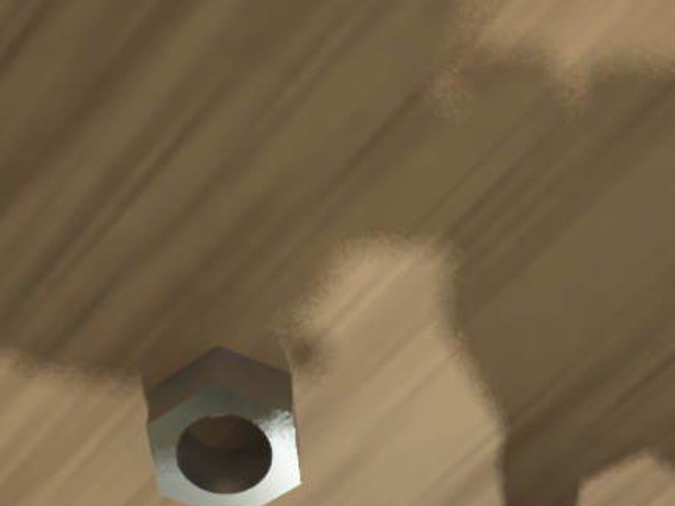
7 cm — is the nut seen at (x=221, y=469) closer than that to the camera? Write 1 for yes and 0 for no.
0
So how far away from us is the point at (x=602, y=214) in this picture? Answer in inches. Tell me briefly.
In camera coordinates, the point at (x=602, y=214) has a depth of 4.2 in.
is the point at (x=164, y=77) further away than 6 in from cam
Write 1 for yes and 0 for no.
0
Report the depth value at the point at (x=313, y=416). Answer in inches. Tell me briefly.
Relative to the camera, the point at (x=313, y=416) sits at a depth of 4.5 in.
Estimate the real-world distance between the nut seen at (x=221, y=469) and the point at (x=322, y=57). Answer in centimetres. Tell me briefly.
The distance from the nut seen at (x=221, y=469) to the point at (x=322, y=57) is 4.9 cm.
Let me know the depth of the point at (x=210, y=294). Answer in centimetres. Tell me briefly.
The point at (x=210, y=294) is at a depth of 10.7 cm.
